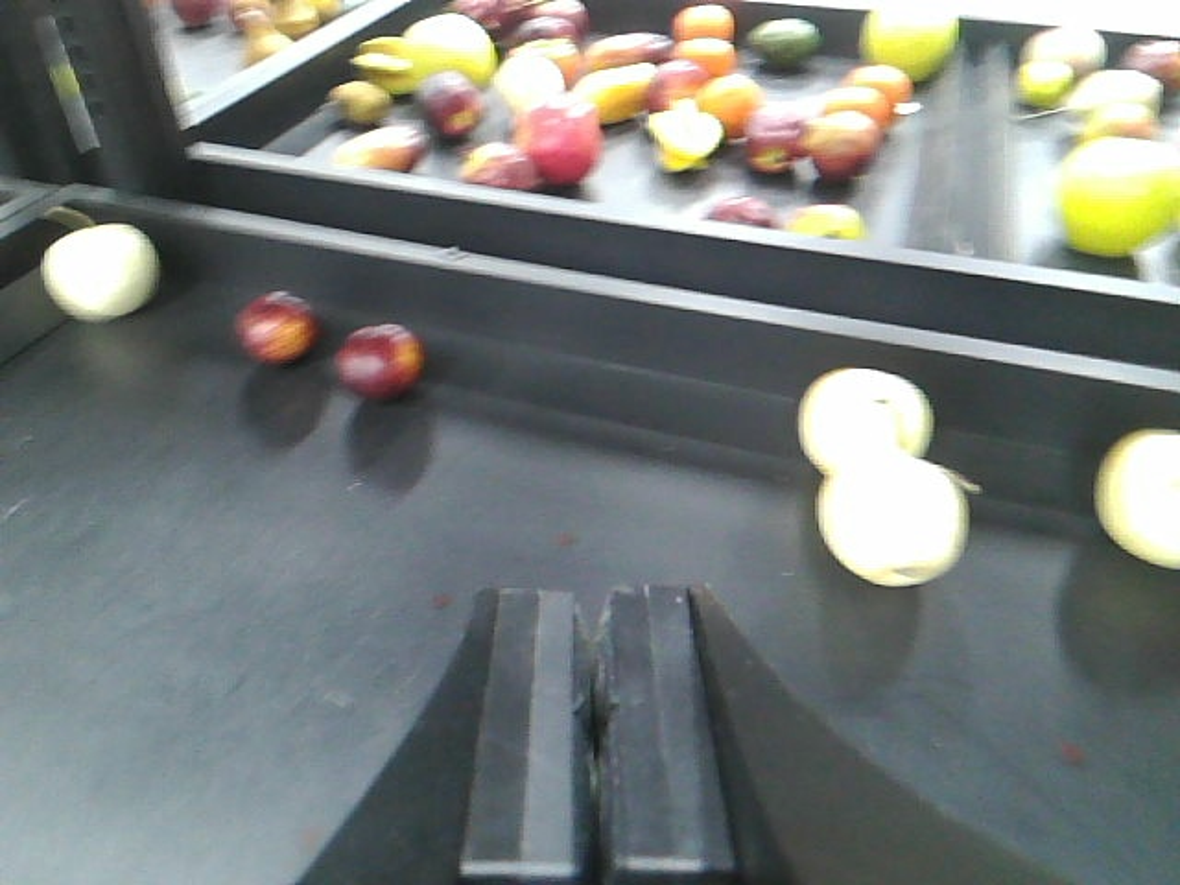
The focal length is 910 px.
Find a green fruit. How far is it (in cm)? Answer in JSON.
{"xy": [784, 41], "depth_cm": 128.3}
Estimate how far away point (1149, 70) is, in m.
1.14
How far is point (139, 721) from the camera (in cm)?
52.1
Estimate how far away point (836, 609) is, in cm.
57.8
